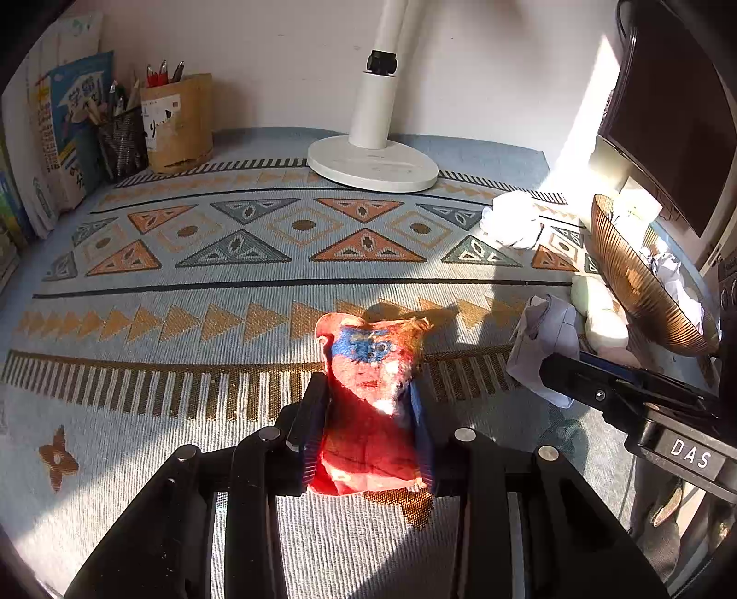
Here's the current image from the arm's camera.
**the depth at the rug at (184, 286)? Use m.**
0.159 m

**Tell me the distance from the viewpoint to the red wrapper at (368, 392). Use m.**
0.105 m

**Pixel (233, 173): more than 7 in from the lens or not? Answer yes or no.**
yes

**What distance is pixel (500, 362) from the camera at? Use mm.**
158 mm

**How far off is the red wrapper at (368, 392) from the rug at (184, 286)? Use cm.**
13.9 cm

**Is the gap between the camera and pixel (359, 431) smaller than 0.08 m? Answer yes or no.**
no

